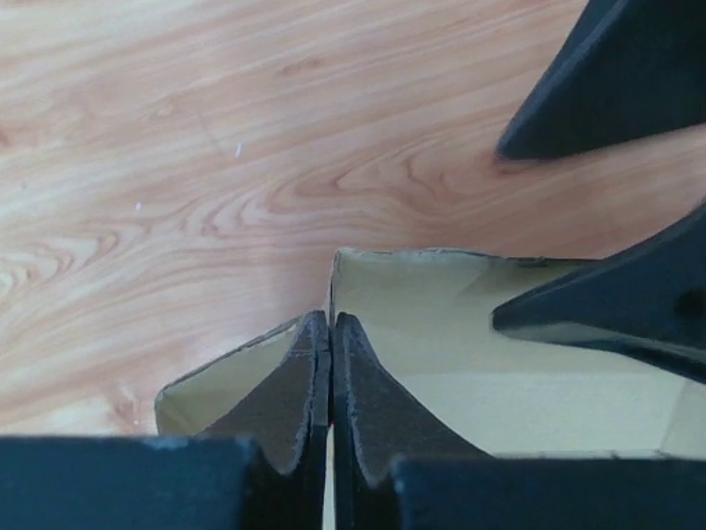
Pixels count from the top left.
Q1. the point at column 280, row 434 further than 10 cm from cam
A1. no

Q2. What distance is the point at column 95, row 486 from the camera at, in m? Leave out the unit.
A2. 0.031

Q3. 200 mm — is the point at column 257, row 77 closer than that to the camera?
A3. no

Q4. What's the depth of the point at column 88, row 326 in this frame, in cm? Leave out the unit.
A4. 33.2

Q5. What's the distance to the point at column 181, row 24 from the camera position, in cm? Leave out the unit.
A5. 33.3

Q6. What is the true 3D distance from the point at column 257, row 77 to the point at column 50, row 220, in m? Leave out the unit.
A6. 0.143

